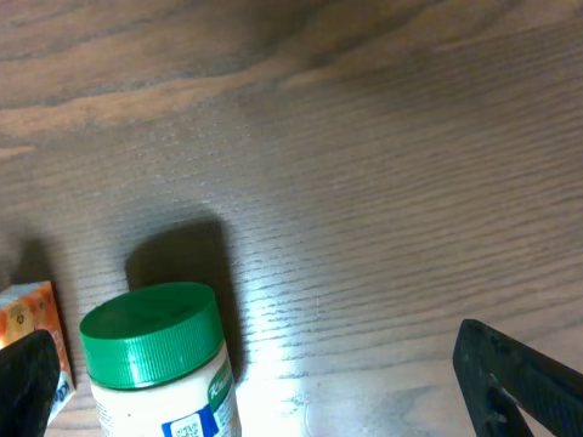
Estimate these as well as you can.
Checking alignment with the green-lidded jar seen at [152, 335]: does the arm go left or right? Left.
Give the depth of the green-lidded jar seen at [152, 335] relative to the camera. Give it in cm. About 15.8 cm.
